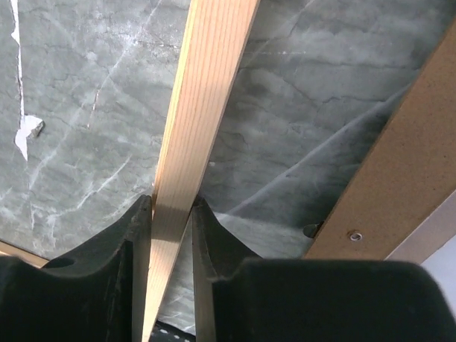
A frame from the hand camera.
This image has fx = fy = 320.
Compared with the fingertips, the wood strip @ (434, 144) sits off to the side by 3.4 in right.
